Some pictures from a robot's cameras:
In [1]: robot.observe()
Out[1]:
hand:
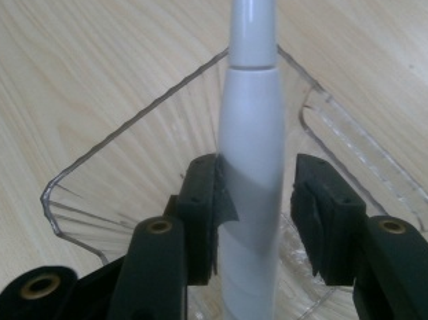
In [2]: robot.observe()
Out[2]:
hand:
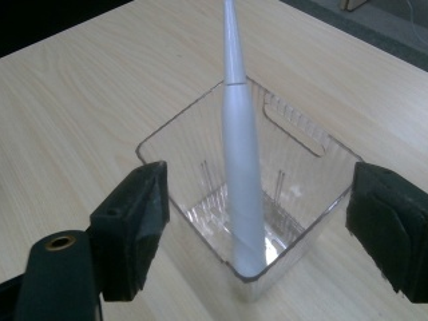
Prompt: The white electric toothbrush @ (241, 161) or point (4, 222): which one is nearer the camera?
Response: the white electric toothbrush @ (241, 161)

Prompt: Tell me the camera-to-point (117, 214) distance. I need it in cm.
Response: 6.9 cm

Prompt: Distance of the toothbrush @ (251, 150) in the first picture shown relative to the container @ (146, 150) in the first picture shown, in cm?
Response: 14.2 cm

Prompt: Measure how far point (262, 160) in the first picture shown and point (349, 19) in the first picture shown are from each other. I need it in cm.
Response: 21.0 cm

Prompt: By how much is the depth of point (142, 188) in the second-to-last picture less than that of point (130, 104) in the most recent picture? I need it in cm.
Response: 15.7 cm

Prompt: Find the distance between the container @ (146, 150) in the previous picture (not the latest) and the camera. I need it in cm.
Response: 21.4 cm

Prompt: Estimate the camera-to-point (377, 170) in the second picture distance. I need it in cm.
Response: 8.6 cm

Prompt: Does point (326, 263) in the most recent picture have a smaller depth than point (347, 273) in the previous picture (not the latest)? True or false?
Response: false

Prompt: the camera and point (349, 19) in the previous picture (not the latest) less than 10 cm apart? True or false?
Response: false

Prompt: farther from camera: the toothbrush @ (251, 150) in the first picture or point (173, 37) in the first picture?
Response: point (173, 37) in the first picture

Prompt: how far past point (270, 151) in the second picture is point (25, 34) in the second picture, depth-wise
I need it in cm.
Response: 31.9 cm

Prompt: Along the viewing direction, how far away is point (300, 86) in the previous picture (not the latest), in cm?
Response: 22.1 cm

